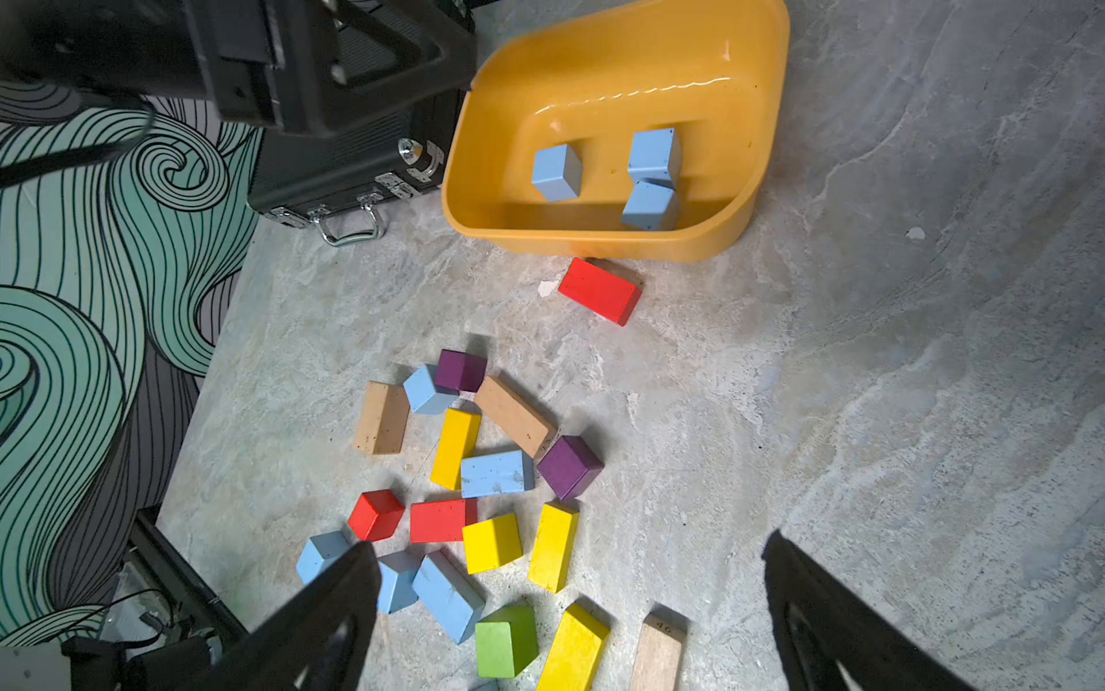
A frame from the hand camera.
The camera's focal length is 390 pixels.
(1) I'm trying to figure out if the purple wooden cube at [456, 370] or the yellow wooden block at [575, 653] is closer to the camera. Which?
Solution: The yellow wooden block
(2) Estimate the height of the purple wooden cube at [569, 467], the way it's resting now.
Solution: 1.2 inches
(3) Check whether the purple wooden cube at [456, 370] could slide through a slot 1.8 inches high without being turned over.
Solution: Yes
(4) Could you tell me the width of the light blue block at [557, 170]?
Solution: 1.7 inches
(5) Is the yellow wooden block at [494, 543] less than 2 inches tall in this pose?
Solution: Yes
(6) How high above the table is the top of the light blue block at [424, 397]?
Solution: 1.2 inches
